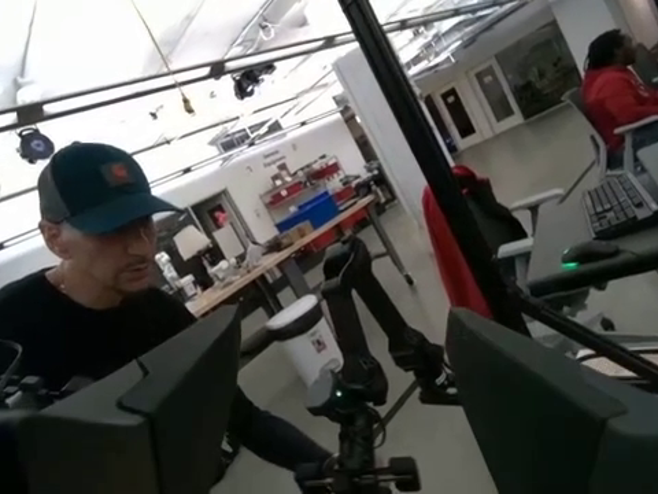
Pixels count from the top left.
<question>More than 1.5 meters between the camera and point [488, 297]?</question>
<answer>nope</answer>
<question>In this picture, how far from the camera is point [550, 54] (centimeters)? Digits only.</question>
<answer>492.8</answer>
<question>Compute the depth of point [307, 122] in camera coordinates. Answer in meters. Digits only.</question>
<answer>5.459</answer>
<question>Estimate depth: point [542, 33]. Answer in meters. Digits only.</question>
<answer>4.895</answer>
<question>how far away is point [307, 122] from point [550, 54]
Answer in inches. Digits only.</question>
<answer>108.3</answer>
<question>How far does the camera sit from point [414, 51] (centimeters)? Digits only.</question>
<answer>510.0</answer>
